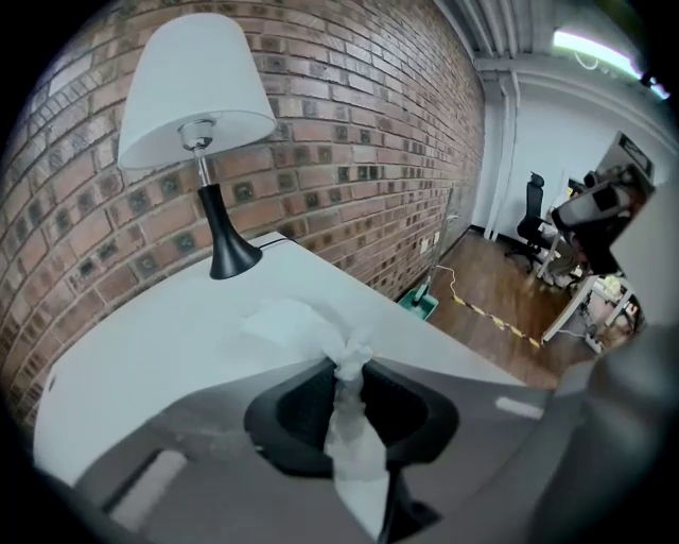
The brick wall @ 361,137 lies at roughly 41 cm from the camera.
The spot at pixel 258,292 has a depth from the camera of 19 cm.
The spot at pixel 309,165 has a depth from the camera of 36 cm.
